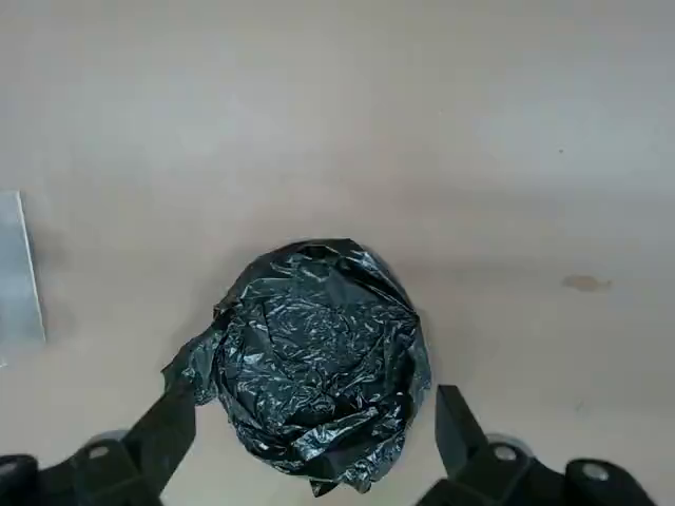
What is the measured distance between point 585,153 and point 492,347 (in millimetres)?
301

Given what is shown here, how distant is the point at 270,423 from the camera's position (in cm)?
63.7

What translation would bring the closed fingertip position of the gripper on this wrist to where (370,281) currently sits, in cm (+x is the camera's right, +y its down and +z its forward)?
(5.2, -1.9, 41.2)

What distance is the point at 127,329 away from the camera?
24.38 inches

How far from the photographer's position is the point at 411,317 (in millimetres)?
583

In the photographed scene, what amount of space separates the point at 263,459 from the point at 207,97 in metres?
0.53

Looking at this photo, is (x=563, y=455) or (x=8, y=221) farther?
(x=563, y=455)

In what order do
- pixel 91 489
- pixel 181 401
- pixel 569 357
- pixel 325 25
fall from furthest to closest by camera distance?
pixel 569 357, pixel 325 25, pixel 181 401, pixel 91 489

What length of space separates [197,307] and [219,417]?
0.19 metres

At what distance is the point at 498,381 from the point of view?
2.060 ft

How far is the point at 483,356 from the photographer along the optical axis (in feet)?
2.03

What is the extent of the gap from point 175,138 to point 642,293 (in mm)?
697

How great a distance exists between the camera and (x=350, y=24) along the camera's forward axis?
0.51 meters

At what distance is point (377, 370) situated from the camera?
0.62 m

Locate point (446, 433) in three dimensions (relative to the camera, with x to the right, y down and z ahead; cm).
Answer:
(3.4, 5.5, 12.8)

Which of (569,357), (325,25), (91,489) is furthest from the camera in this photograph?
(569,357)

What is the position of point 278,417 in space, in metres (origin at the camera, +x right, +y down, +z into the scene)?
(-0.094, 0.248, 0.634)

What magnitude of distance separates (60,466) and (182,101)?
0.53 m

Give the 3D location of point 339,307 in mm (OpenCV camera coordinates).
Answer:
(0, 69, 585)

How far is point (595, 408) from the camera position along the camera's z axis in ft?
2.09

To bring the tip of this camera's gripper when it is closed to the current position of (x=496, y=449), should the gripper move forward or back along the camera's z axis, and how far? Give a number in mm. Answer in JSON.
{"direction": "back", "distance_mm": 59}

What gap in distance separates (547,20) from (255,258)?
490 millimetres

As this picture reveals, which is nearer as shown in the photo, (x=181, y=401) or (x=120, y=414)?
(x=181, y=401)

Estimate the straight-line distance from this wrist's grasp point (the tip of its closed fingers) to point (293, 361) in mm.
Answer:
477

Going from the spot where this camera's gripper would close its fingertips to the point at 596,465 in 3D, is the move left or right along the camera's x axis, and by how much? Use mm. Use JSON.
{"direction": "right", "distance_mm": 65}

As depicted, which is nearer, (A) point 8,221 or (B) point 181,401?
(B) point 181,401

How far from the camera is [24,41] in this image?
0.53m
